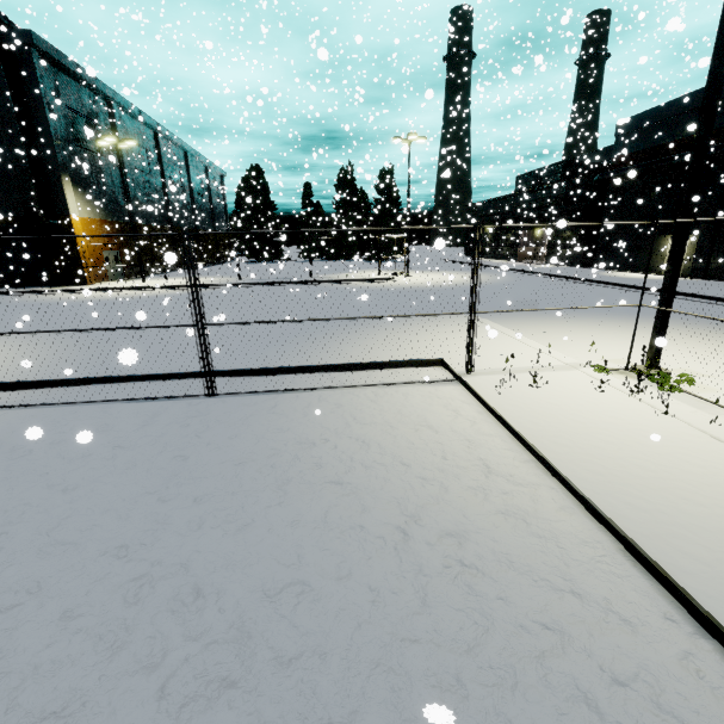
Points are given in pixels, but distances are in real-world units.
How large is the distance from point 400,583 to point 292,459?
2396 mm

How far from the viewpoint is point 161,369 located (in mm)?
8718

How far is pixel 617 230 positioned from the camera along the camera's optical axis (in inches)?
1210

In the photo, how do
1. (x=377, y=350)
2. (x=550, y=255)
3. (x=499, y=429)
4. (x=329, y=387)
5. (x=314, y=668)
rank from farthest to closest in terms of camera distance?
1. (x=550, y=255)
2. (x=377, y=350)
3. (x=329, y=387)
4. (x=499, y=429)
5. (x=314, y=668)

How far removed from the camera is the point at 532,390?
6939 mm

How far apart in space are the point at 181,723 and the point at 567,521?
364 centimetres

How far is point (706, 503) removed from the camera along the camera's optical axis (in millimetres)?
3896

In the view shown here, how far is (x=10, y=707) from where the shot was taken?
243cm

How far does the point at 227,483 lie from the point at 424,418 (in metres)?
3.20

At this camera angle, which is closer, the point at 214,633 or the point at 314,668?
the point at 314,668

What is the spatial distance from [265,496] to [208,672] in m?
1.91

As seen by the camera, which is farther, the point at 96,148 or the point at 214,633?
the point at 96,148

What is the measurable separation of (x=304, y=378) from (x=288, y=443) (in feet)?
9.28

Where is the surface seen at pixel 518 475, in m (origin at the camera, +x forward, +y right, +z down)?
(4.71, 1.94, 1.41)

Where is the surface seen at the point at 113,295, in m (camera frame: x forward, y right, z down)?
(24.95, -16.19, -4.33)

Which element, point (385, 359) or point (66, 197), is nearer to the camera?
point (385, 359)

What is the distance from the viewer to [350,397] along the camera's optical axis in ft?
23.7

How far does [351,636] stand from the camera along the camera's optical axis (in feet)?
9.25

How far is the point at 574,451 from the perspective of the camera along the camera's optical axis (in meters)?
4.92

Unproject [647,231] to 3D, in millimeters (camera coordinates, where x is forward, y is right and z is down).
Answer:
(27941, 20741, -9428)

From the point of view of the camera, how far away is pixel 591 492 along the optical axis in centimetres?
413

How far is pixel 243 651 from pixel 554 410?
17.5ft

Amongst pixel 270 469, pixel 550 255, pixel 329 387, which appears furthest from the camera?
pixel 550 255
